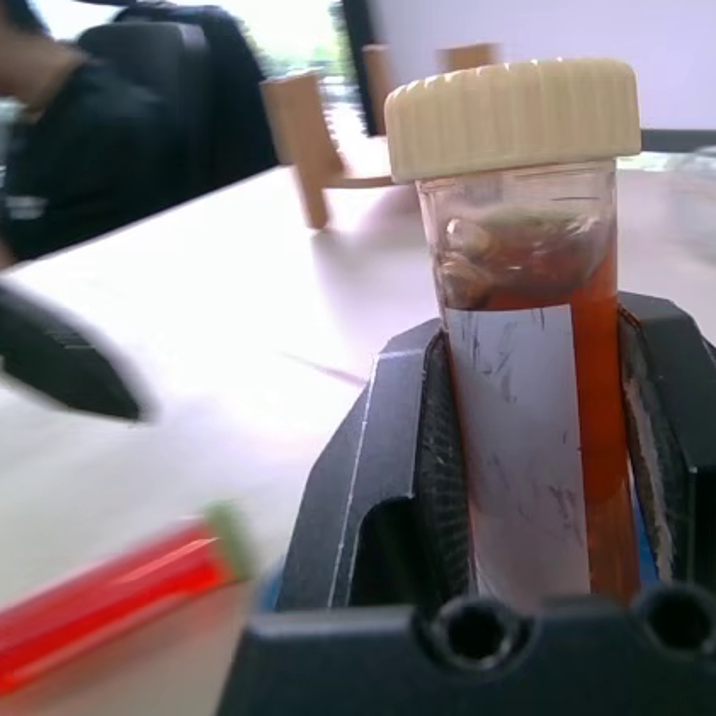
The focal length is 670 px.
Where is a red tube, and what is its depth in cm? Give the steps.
Position in the image: (12, 647)
Opposite edges: (66, 580), (96, 643)
Apparent size = √((96 - 66)² + (643 - 580)²) = 70 px
Real size ≈ 2.4 cm
Depth = focal length × real size / apparent size = 670 × 2.4 / 70 = 23.0 cm
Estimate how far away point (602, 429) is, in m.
0.088
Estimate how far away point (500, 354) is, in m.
0.085
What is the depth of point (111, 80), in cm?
99.2
